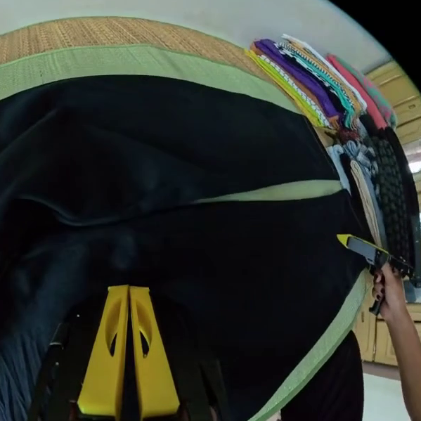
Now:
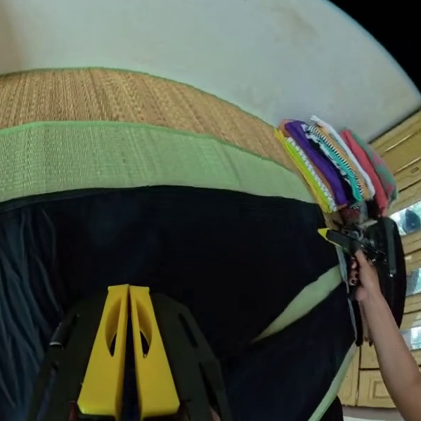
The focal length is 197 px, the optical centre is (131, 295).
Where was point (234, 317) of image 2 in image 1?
[162, 179]
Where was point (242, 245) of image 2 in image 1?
[176, 116]
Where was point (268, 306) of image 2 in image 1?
[223, 177]
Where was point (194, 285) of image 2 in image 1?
[100, 146]
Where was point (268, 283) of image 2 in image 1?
[221, 155]
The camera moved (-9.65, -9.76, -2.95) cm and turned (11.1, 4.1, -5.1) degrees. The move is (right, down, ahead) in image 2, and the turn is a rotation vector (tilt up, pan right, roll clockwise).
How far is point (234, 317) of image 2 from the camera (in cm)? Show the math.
Match in image 1: (162, 179)
Lens distortion: too large to triangulate
Depth by eye ≈ 21.3 cm
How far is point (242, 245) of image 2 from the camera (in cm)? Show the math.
Match in image 1: (176, 116)
Lens distortion: too large to triangulate
Depth by eye ≈ 23.9 cm
